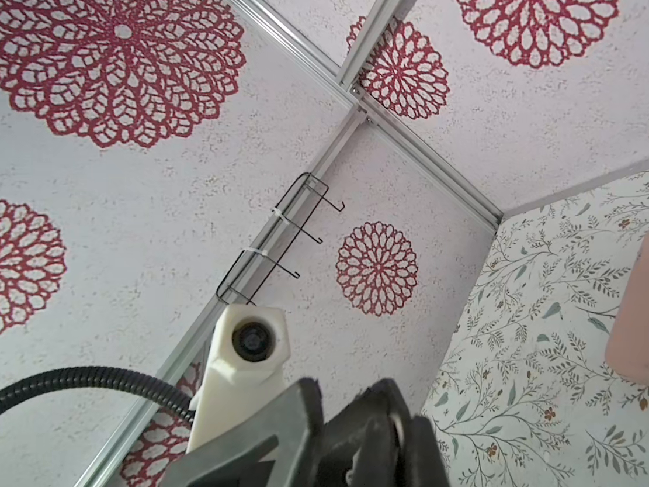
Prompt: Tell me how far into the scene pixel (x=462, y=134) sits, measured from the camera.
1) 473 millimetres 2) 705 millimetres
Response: 2)

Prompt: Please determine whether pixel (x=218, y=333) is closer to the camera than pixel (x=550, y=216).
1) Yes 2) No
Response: 1)

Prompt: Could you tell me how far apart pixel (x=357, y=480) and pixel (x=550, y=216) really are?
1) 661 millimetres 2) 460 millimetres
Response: 1)

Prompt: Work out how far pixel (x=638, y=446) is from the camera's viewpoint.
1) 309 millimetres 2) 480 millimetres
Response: 1)

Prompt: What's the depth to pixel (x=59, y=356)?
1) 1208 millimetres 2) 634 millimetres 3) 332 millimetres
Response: 2)

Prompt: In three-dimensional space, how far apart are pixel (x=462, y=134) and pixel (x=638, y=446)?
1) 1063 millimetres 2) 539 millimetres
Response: 2)

